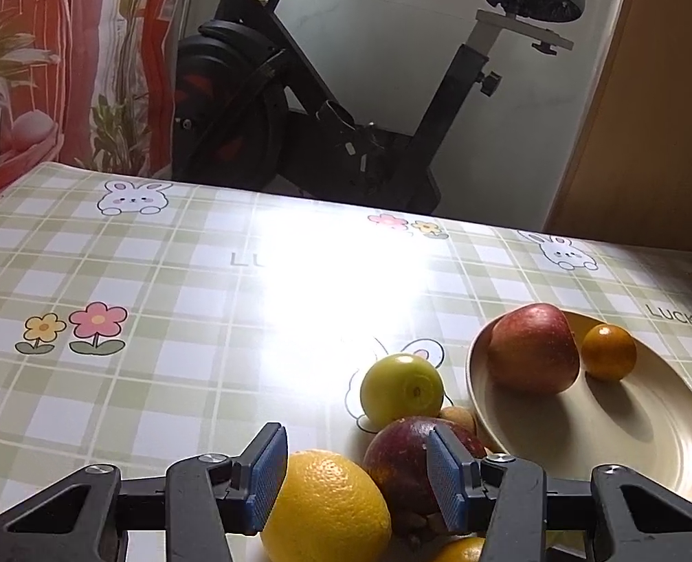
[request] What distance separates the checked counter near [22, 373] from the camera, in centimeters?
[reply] 27.2cm.
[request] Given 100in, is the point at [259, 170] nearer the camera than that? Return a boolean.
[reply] True
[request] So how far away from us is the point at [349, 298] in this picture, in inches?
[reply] 15.7in.
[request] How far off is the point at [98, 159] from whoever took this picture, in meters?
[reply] 0.851m.
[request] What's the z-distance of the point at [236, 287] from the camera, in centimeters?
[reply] 38.7cm.
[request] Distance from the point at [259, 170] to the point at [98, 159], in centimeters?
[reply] 48.4cm.
